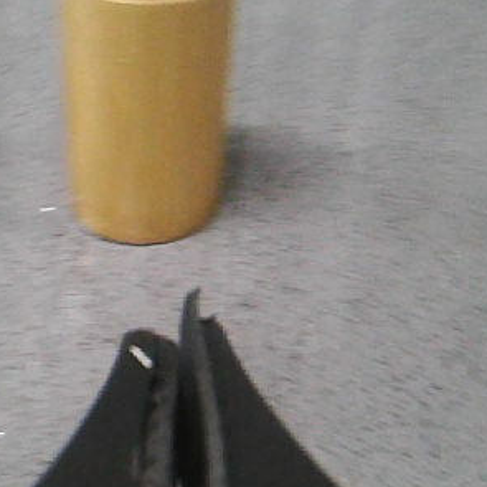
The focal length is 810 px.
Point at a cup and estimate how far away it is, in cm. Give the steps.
Pixel: (152, 152)
Endpoints: (65, 88), (225, 88)
Size in the image = 225 - 65 = 160 px
Actual size: about 7.3 cm
Depth = focal length * actual size / size in the image = 810 * 7.3 / 160 = 37.0 cm
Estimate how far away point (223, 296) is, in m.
0.374
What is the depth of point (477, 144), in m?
0.473
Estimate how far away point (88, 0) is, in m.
0.334
